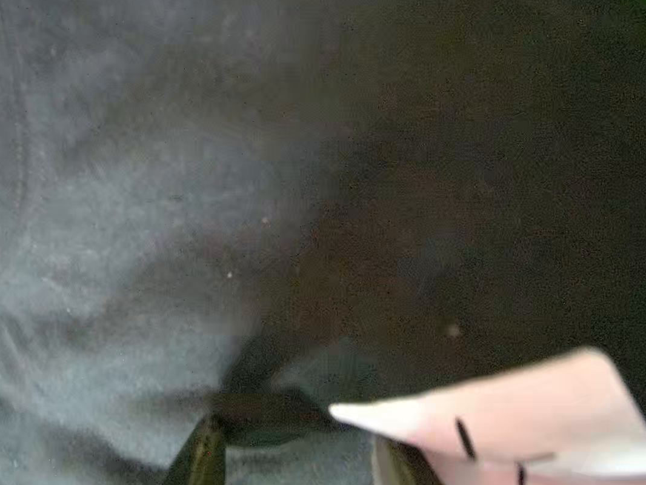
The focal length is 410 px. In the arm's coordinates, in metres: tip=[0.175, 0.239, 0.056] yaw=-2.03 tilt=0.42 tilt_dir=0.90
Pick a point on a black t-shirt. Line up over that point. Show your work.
Black t-shirt: at (302, 121)
Where the gripper would land: (306, 418)
Gap right in the picture ≈ -0.005 m
Gap up in the picture ≈ 0.066 m
Picture right, in the arm's axes = (cos(yaw), sin(yaw)) = (cos(-2.03), sin(-2.03)) = (-0.443, -0.896)
Picture up, in the arm's axes = (-sin(yaw), cos(yaw)) = (0.896, -0.443)
Move = gap right * picture right + gap up * picture up = -0.005 * (-0.443, -0.896) + 0.066 * (0.896, -0.443) = (0.061, -0.025) m
New position = tip + move = (0.175, 0.239) + (0.061, -0.025) = (0.236, 0.214) m
Length of the move = sqrt(0.061^2 + (-0.025)^2) = 0.066 m
Lined up already (within 0.02 m)? 0.066 >= 0.02, so no
